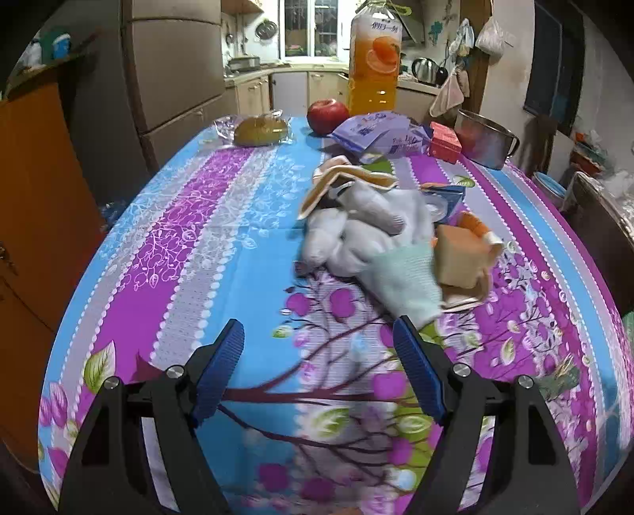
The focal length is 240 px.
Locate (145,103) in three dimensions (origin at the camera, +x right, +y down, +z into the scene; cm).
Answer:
(-44.1, -39.9, 39.8)

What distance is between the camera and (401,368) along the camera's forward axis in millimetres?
140

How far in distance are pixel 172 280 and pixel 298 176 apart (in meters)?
0.19

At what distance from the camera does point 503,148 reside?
1.117 feet

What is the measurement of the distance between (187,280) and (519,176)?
63.1 cm

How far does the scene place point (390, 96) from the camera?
0.33 metres

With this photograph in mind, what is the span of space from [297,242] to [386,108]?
12.40 inches

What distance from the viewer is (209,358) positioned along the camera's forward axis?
0.08 metres

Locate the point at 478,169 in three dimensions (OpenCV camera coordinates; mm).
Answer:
(296, -170, 358)

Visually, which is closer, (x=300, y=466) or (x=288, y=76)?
(x=300, y=466)

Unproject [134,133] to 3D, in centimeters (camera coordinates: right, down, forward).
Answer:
(-48.9, -33.8, 43.9)

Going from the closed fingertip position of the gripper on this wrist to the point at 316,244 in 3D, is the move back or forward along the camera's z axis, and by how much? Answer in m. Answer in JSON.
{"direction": "forward", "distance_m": 0.042}

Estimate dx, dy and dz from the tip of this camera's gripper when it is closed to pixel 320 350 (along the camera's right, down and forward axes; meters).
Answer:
(0.001, 0.022, 0.019)

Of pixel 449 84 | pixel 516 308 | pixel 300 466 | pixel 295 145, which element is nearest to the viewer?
pixel 300 466

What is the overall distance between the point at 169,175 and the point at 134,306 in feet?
0.80

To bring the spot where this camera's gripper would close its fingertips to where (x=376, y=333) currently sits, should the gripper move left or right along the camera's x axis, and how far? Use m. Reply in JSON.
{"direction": "right", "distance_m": 0.039}

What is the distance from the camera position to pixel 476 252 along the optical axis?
134mm

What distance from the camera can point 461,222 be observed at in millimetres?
188

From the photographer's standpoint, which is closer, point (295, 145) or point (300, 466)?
point (300, 466)

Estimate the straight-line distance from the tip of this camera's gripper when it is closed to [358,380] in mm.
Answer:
46

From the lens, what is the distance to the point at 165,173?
32.1 centimetres

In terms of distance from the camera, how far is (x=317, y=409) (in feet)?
0.41

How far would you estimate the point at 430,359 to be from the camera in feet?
0.26

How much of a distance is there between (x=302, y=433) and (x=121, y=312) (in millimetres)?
175

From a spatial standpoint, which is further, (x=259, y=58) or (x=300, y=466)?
(x=259, y=58)

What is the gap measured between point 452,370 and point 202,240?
0.728 feet

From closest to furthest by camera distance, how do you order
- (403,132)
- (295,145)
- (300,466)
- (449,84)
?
(300,466) < (403,132) < (295,145) < (449,84)
